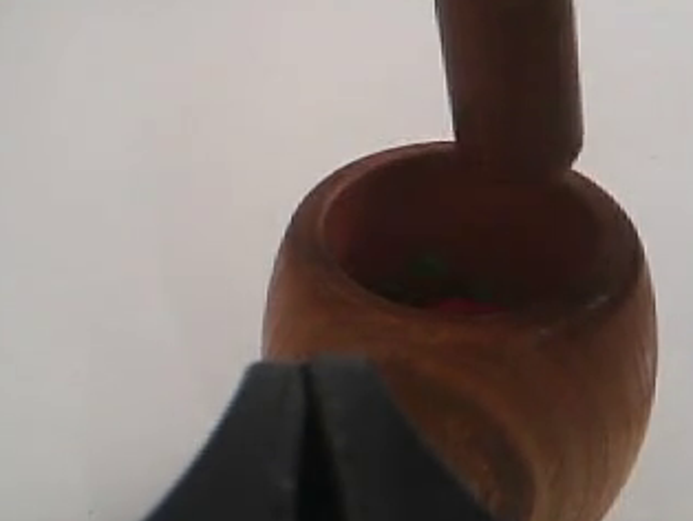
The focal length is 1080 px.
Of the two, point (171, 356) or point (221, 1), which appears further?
point (221, 1)

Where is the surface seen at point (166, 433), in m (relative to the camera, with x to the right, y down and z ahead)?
(-0.061, 0.058, 0.369)

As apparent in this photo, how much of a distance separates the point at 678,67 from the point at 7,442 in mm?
352

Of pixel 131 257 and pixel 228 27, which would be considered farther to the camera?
pixel 228 27

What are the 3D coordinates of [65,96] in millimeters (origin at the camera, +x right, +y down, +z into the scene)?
(-140, -82, 531)

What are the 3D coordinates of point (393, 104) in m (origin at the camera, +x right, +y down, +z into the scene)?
(0.022, -0.072, 0.503)

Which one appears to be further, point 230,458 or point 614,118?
point 614,118

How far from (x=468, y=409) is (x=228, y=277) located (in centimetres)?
21.0

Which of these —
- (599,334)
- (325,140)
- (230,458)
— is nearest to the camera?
(230,458)

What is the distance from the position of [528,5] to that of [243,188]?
28.1cm

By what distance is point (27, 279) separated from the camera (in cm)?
43.2

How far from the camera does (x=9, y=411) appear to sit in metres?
0.384

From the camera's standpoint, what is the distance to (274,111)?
1.667ft

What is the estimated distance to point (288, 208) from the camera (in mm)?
450

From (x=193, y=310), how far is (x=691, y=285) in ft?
0.605

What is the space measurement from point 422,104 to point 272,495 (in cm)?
42.5

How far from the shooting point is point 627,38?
0.548m

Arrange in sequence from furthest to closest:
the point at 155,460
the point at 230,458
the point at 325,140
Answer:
the point at 325,140 > the point at 155,460 > the point at 230,458

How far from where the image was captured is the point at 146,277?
425mm

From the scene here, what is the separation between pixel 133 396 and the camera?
1.254ft

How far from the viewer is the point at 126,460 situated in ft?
1.194

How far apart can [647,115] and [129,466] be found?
27.9 centimetres

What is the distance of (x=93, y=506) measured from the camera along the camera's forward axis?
0.352 m
